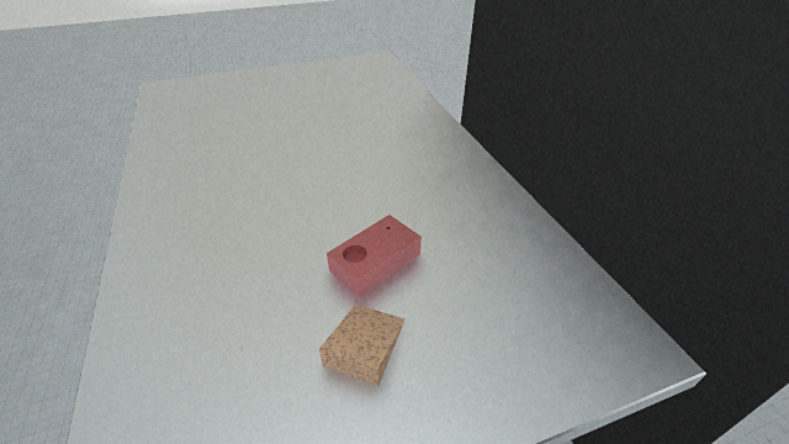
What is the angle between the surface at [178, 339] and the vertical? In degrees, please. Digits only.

90

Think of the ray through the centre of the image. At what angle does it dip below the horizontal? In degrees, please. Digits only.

42

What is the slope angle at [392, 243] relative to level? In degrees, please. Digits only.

0

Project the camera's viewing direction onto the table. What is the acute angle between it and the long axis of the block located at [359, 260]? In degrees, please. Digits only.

46

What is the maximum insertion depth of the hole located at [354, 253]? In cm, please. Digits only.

1.4

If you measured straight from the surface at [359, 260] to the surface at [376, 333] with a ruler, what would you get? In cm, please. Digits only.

10.3

